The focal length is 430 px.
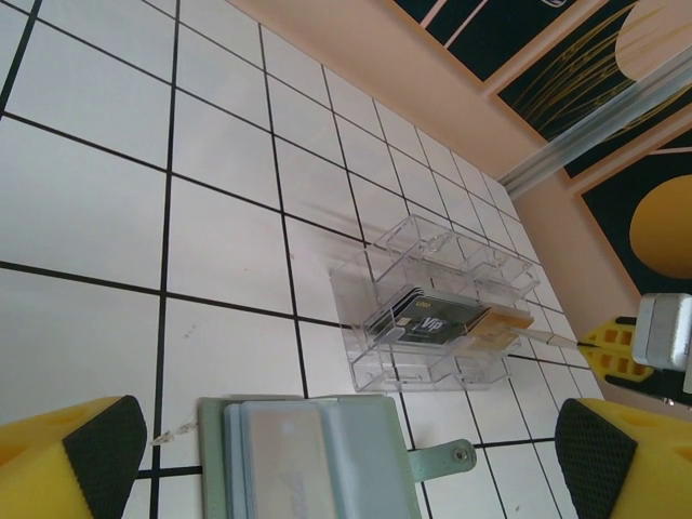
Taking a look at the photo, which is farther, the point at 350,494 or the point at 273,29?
the point at 273,29

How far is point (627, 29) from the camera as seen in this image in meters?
0.671

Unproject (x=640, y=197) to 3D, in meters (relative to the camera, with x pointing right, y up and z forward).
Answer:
(0.527, 0.115, 0.752)

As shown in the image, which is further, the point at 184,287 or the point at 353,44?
the point at 353,44

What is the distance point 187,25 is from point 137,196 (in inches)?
9.22

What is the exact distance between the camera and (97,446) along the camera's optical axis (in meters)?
0.078

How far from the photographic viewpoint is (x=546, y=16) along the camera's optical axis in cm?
62.7

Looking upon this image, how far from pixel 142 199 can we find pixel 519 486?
410mm

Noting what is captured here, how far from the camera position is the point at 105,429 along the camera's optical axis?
81 mm

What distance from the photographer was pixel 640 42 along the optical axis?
2.288 ft

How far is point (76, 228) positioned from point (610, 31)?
0.793m

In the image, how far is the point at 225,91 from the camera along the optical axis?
404 mm

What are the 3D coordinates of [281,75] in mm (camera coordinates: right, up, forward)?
(-72, 216, 493)

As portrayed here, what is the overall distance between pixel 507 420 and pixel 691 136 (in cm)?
62.5

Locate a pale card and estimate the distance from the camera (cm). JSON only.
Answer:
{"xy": [277, 431], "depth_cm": 25.0}

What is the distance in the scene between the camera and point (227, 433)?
0.233m

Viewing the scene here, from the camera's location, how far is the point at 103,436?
0.080m

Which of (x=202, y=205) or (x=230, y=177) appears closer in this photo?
(x=202, y=205)
